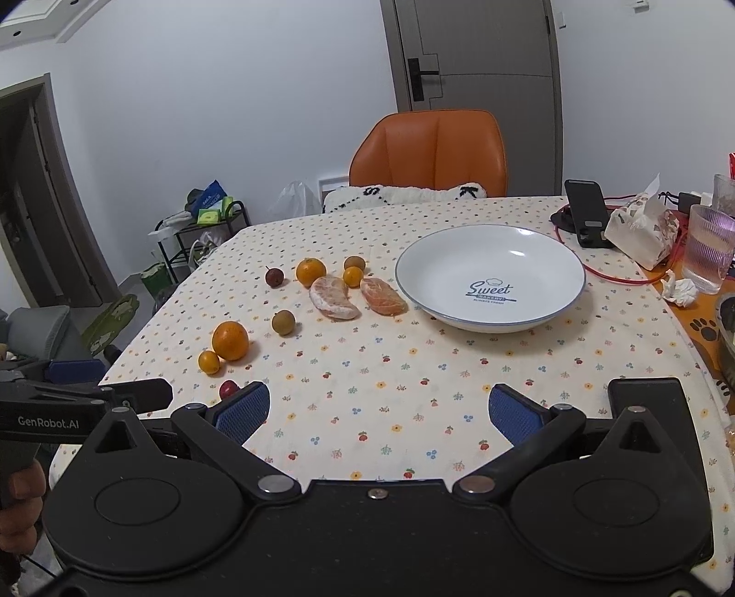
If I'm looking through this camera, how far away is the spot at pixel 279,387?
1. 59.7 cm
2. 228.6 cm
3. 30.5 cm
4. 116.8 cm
3.
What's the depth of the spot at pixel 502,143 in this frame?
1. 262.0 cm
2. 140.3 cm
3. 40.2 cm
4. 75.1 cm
4.
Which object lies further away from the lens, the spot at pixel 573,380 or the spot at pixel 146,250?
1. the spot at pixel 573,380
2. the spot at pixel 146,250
2.
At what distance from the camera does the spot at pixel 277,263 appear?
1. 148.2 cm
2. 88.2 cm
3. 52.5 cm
3.
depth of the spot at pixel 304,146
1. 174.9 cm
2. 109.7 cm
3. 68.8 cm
1.
